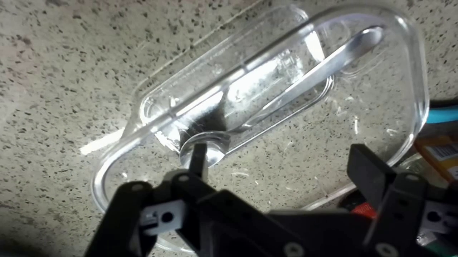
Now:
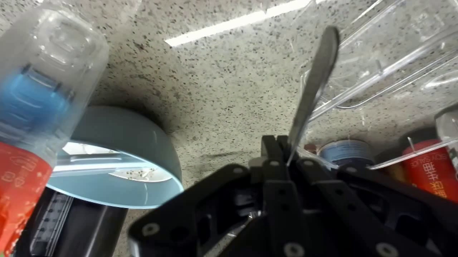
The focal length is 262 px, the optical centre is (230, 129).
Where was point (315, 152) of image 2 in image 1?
hidden
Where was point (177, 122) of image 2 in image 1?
[70, 251]
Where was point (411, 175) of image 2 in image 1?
hidden
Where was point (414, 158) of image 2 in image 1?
hidden
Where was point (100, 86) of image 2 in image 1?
out of view
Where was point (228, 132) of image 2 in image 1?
hidden
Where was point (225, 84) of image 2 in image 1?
hidden
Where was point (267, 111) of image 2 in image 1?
hidden
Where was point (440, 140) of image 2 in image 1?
hidden
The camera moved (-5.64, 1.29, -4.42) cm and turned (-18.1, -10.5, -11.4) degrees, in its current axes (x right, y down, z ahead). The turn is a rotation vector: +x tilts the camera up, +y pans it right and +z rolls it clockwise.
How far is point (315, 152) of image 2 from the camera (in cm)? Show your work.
Match in image 1: hidden, so can't triangulate
Estimated depth ≈ 42.8 cm
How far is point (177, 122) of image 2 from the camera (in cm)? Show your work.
Match in image 1: (70, 251)
Lens distortion: small
Corrected for the turn = (70, 251) rotated by (18.1, 10.5, 11.4) degrees = (128, 131)
Shift in x = 128 - 177 = -49 px
Pixels from centre = 128 - 230 = -102 px
Depth = (focal length · move right - pixels from centre · move ahead) / shift = (262 · (-5.64) - (-102) · (-4.42)) / (-49) = (-1477.68 - 450.84) / (-49) = -1928.52 / (-49) = 39.4 cm
